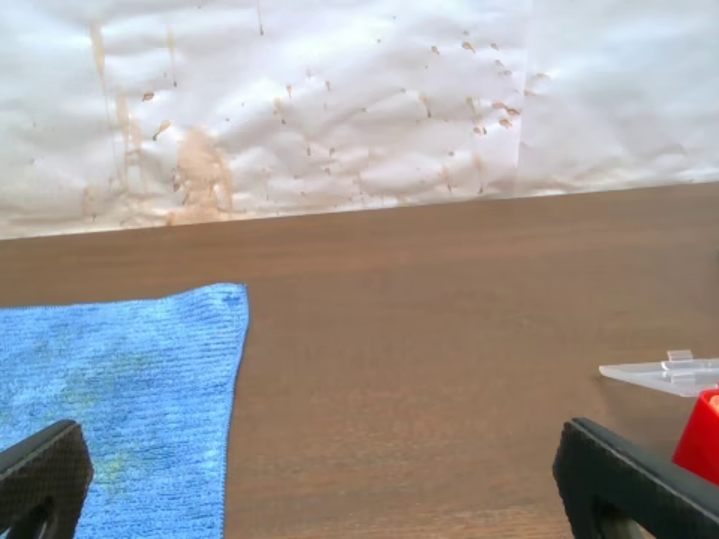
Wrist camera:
The side of the gripper that the cloth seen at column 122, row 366 is on is the left.
Measured along the approach axis, the fingertips are short of the cloth by 9 in.
